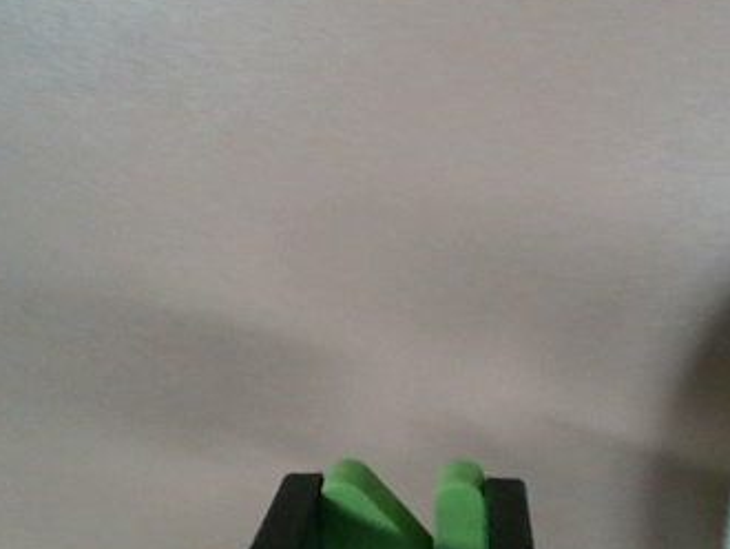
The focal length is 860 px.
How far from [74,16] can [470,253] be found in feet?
0.377

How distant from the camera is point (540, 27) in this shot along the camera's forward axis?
0.212 metres

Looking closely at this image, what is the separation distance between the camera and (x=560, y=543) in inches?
9.23

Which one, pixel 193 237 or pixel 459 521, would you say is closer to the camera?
pixel 459 521

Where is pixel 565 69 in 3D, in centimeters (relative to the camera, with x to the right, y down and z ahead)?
(5.1, -5.2, 21.4)

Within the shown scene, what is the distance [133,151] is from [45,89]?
0.026 meters

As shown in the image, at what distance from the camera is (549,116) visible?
0.708ft

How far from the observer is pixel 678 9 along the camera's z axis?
21.0 cm

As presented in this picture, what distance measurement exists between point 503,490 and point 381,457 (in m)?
0.081

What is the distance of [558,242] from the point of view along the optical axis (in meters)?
0.221

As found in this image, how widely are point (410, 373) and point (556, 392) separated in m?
0.039

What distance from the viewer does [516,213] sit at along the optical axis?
0.722 ft

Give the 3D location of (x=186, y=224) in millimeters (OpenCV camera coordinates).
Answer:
(-45, -13, 224)

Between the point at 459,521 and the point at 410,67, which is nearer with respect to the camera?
the point at 459,521

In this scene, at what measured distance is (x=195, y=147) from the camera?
0.220 meters

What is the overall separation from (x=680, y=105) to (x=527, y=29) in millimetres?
45

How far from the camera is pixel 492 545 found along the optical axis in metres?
0.136

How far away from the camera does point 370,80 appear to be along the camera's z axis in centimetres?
21.6

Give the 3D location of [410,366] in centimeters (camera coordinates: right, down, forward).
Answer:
(1.2, 2.4, 22.8)

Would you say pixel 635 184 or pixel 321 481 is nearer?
pixel 321 481

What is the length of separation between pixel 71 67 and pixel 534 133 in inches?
4.61
